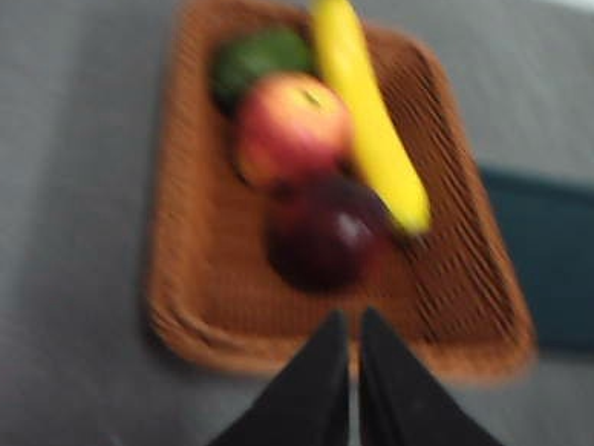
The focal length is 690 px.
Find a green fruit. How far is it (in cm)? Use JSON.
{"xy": [270, 51], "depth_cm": 45.4}
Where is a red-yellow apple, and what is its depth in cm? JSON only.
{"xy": [293, 135], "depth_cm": 39.5}
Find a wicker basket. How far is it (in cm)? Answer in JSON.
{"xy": [225, 311], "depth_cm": 36.6}
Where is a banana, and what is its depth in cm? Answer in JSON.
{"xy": [385, 169], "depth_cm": 43.1}
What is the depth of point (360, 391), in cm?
11.9
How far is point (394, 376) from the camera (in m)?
0.096
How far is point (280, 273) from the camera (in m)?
0.391
